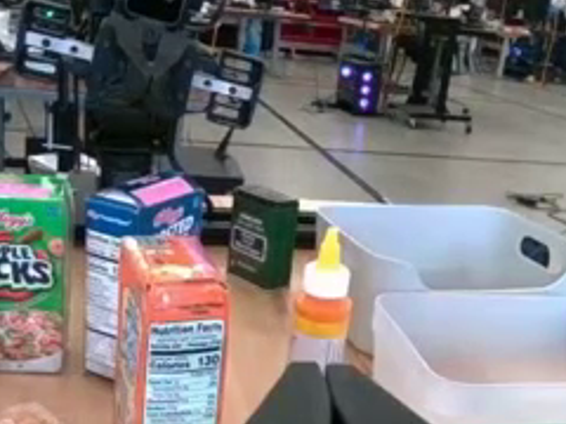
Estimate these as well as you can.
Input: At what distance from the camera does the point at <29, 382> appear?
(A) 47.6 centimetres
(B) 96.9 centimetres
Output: (A) 47.6 centimetres
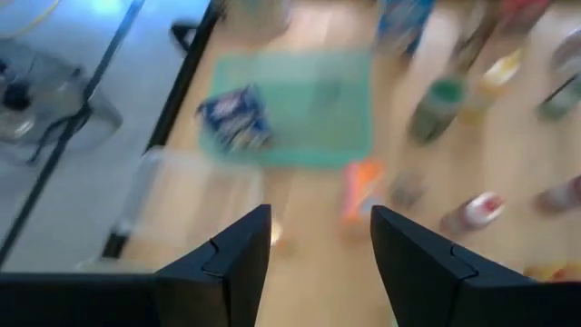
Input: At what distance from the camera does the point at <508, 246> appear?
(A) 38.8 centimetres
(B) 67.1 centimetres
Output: (A) 38.8 centimetres
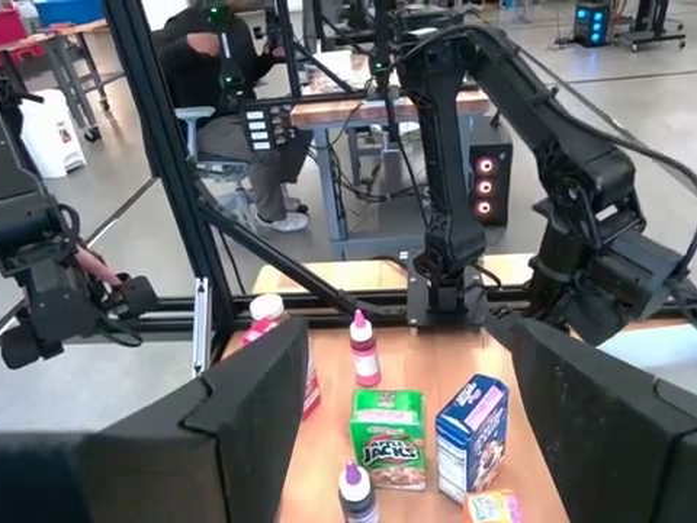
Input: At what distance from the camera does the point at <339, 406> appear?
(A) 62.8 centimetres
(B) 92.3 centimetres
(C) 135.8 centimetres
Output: (A) 62.8 centimetres
